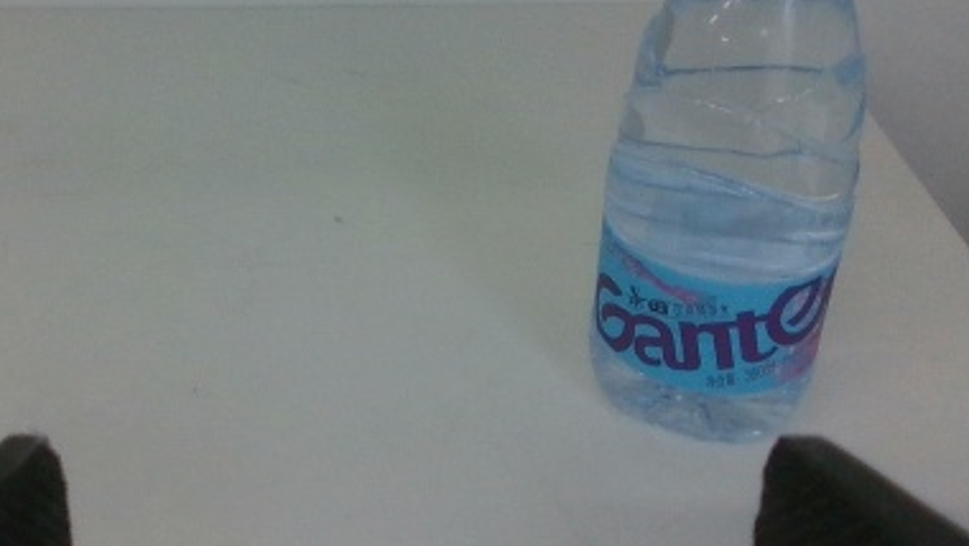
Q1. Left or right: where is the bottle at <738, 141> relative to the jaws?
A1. Right.

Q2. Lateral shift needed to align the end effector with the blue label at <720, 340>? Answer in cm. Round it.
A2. Right 9 centimeters.

